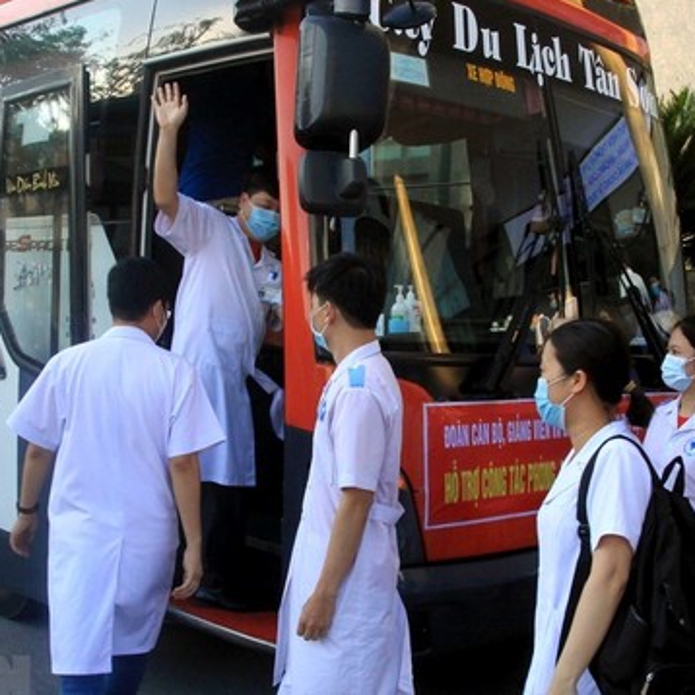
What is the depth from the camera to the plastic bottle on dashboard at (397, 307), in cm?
426.2
